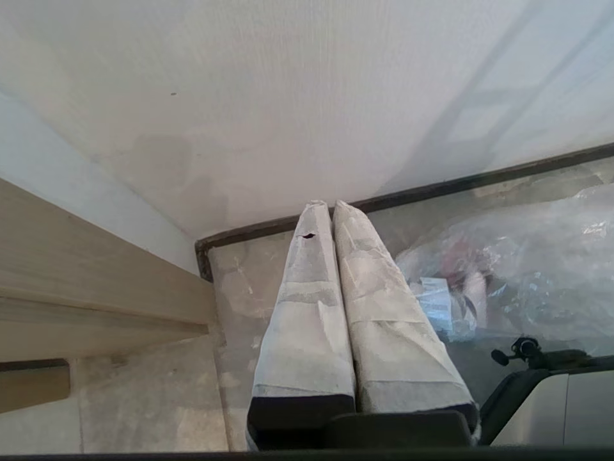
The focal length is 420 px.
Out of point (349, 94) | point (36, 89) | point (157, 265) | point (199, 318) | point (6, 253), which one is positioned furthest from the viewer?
point (199, 318)

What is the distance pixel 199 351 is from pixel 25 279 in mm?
475

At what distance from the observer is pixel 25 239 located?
0.868 ft

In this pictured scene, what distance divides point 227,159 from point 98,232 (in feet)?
0.532

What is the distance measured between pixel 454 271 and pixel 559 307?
0.140 meters

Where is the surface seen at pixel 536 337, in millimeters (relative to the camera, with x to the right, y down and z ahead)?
(307, 144, 561)

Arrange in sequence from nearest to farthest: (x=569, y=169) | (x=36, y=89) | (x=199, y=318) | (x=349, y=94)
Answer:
(x=36, y=89) < (x=349, y=94) < (x=199, y=318) < (x=569, y=169)

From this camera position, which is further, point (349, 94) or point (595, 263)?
point (595, 263)

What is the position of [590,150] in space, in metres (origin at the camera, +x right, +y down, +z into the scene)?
(0.495, -0.140, 0.740)

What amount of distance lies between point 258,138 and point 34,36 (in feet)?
0.725

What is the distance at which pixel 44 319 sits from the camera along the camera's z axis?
11.43 inches

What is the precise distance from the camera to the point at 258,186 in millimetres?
560

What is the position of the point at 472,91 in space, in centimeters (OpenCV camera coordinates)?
(17.6, -14.7, 45.0)

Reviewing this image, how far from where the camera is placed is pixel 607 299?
0.512 m

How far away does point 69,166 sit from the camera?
35.6cm

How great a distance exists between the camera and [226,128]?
0.407 metres

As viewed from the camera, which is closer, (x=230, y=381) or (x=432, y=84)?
(x=432, y=84)

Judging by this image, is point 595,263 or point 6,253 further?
point 595,263

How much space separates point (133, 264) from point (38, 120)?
0.527 ft

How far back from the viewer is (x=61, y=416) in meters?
0.680

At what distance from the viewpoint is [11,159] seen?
0.912 ft

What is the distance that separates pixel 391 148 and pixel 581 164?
44.3 centimetres

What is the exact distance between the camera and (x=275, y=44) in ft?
1.034
